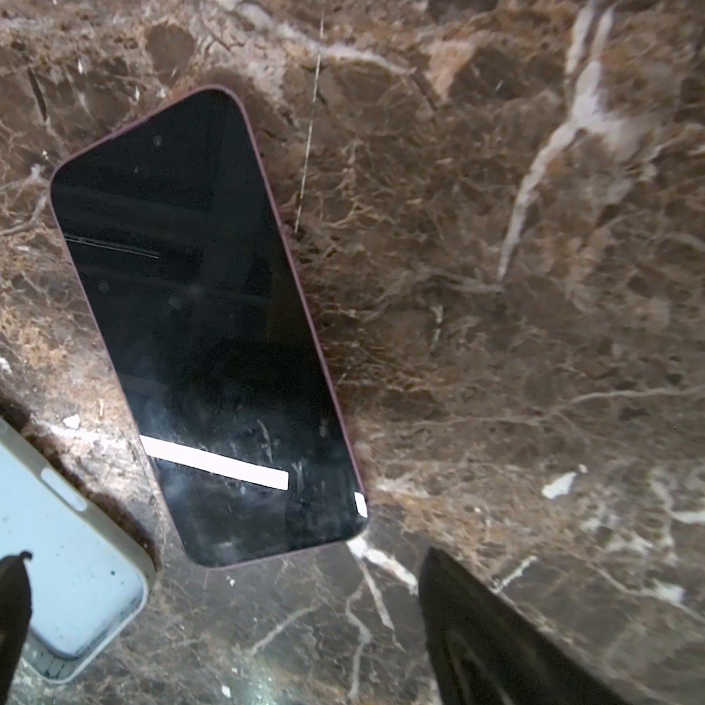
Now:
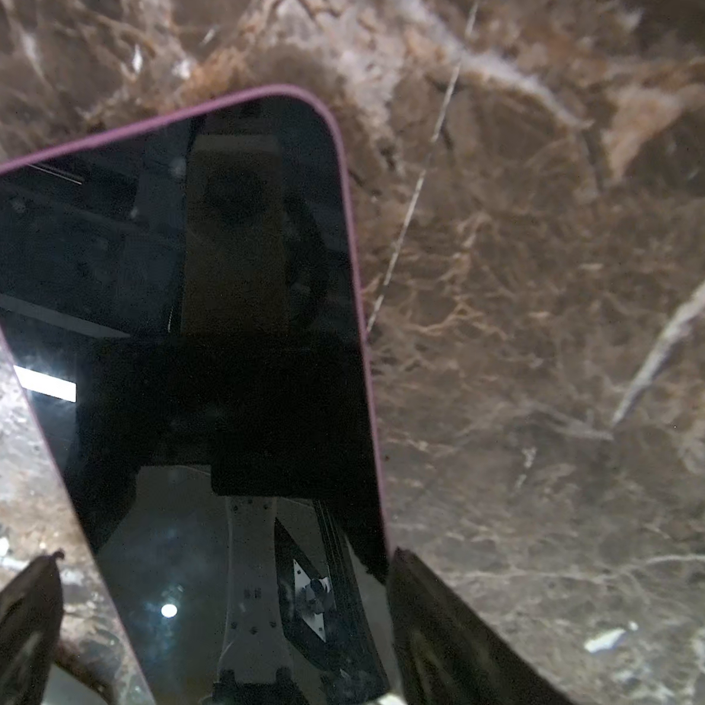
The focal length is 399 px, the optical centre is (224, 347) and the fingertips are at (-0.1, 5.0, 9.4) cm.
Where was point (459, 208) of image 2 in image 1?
[340, 139]
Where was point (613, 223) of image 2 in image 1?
[451, 129]
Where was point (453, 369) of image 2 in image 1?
[361, 251]
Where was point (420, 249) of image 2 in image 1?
[319, 170]
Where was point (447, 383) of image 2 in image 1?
[359, 262]
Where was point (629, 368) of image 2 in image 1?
[498, 231]
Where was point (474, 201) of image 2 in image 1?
[349, 133]
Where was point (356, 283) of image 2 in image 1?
[270, 197]
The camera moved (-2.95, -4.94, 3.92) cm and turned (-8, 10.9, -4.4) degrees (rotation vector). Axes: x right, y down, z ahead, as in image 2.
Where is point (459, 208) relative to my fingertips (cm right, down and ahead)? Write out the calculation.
Match in image 1: (340, 139)
Lens distortion: small
Corrected for the turn = (340, 139) rotated by (8, -10.9, 4.4) degrees = (286, 80)
Disparity in x = 286 − 459 = -173 px
Pixels from centre = 286 − 224 = 62 px
Depth = (focal length × move right − pixels from centre × move ahead) ÷ disparity = (399 × (-2.95) − 62 × 3.92) ÷ (-173) = (-1177.05 − 243.04) ÷ (-173) = -1420.09 ÷ (-173) = 8.2 cm
Right of the camera ≈ 4.8 cm
Down from the camera ≈ -2.7 cm
Offset = (right, down, depth) − fingertips = (4.8, -2.7, 8.2) − (-0.1, 5.0, 9.4) = (4.9, -7.7, -1.2) cm
Would closing now pinch that exact spot? no
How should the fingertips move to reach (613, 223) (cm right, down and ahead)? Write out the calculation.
Match in image 1: (451, 129)
Lens distortion: small
Corrected for the turn = (451, 129) rotated by (8, -10.9, 4.4) degrees = (391, 91)
Disparity in x = 391 − 613 = -222 px
Pixels from centre = 391 − 224 = 167 px
Depth = (focal length × move right − pixels from centre × move ahead) ÷ disparity = (399 × (-2.95) − 167 × 3.92) ÷ (-222) = (-1177.05 − 654.64) ÷ (-222) = -1831.69 ÷ (-222) = 8.3 cm
Right of the camera ≈ 8.1 cm
Down from the camera ≈ -2.4 cm
Offset = (right, down, depth) − fingertips = (8.1, -2.4, 8.3) − (-0.1, 5.0, 9.4) = (8.2, -7.4, -1.1) cm
Would closing now pinch that exact spot? no
